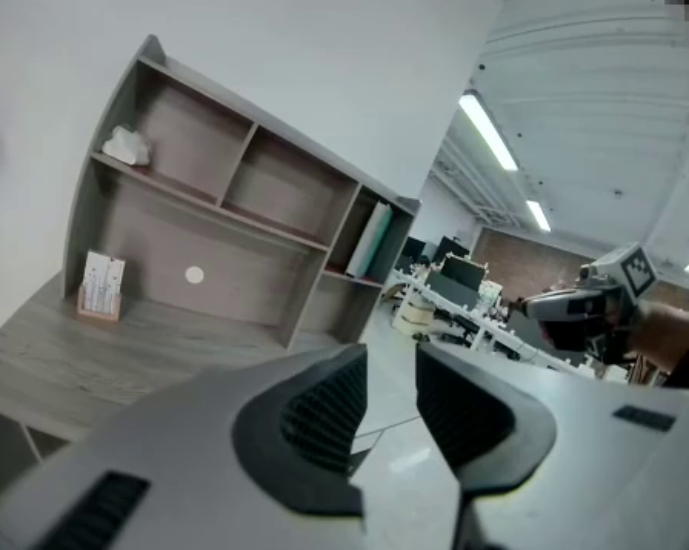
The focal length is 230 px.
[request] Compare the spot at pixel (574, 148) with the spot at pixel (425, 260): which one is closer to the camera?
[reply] Comparing the spot at pixel (574, 148) with the spot at pixel (425, 260), the nearer to the camera is the spot at pixel (574, 148).
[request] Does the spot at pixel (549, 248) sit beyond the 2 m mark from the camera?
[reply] Yes.
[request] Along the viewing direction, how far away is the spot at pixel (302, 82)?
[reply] Looking through the camera, the spot at pixel (302, 82) is about 0.54 m away.
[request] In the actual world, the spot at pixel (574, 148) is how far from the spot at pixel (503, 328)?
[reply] The estimated distance from the spot at pixel (503, 328) to the spot at pixel (574, 148) is 2.18 m.
